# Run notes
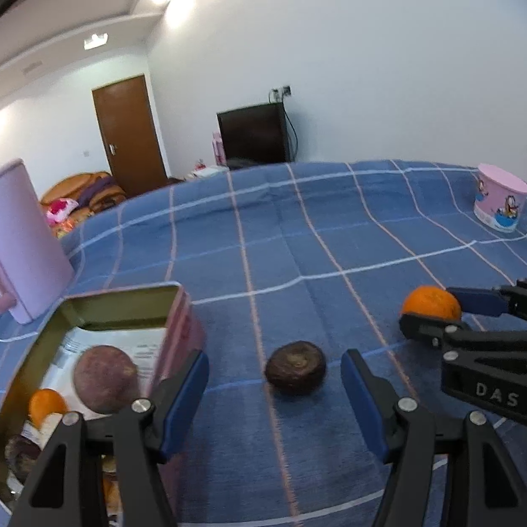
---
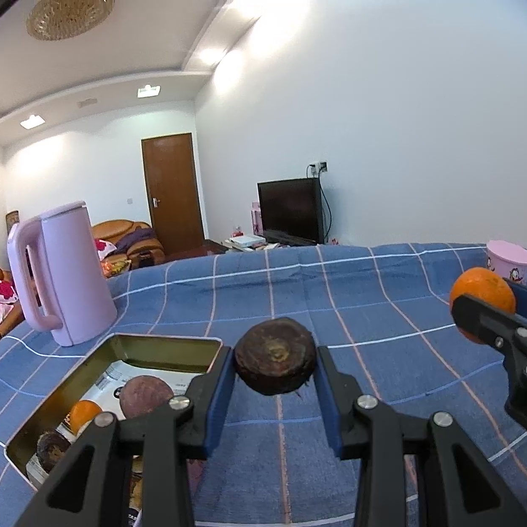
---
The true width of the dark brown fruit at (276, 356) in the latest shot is 0.035 meters.
